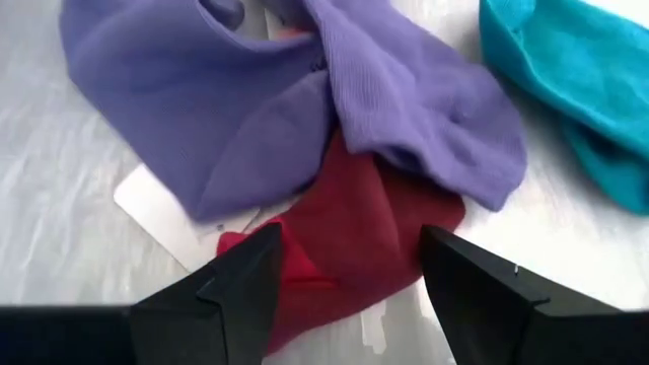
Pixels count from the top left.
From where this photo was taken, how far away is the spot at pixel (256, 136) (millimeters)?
about 115 millimeters

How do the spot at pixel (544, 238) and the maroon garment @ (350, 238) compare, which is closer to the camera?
the maroon garment @ (350, 238)

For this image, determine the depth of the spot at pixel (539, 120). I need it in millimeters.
about 148 millimeters

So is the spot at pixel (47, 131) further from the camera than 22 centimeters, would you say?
no

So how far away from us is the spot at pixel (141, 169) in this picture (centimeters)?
about 13.4 centimeters

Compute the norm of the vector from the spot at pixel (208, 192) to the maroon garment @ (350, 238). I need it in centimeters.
about 5.3 centimeters

